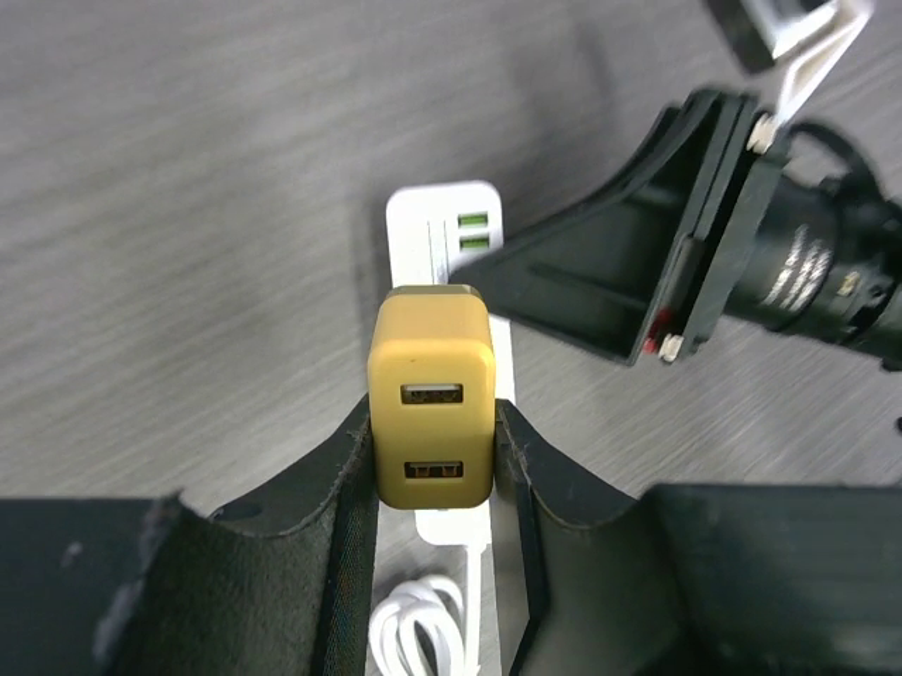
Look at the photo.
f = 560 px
I need the length of the yellow plug located at (430, 369). No need to be exact.
Answer:
5 centimetres
Work out how far the yellow plug located at (430, 369) is from the camera's viewpoint. No need to be exact.
Answer:
11 centimetres
